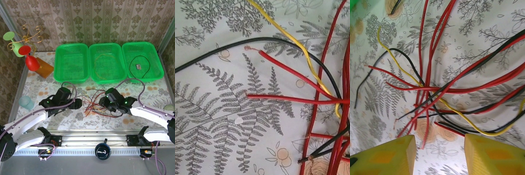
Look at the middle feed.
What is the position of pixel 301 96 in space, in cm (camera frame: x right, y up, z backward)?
(3.7, -0.9, -21.2)

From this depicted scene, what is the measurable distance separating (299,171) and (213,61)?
12.1cm

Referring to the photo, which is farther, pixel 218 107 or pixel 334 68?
pixel 334 68

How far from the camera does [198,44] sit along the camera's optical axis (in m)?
0.19

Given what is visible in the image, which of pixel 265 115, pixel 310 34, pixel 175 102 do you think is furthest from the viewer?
pixel 310 34

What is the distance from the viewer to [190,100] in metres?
0.18

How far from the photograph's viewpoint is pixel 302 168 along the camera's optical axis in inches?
7.76

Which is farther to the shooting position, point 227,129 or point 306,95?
point 306,95

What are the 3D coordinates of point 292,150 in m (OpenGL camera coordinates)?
(0.027, -0.056, -0.199)

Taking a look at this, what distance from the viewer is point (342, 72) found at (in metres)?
0.22

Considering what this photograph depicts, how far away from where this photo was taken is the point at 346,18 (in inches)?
9.70

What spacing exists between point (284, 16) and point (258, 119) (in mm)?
101

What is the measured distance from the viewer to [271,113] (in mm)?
200

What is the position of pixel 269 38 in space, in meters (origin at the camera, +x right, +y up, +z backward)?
(0.006, 0.044, -0.211)

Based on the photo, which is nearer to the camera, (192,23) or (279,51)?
(192,23)

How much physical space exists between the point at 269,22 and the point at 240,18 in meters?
0.03

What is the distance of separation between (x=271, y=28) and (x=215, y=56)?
0.196ft

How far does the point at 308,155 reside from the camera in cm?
20.3

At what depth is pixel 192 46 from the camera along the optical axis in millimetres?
189

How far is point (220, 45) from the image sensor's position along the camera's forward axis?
0.646 feet

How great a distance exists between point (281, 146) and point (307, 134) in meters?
0.03

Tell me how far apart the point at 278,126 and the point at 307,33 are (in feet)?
0.32

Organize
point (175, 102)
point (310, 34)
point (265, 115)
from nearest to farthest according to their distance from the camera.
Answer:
point (175, 102)
point (265, 115)
point (310, 34)
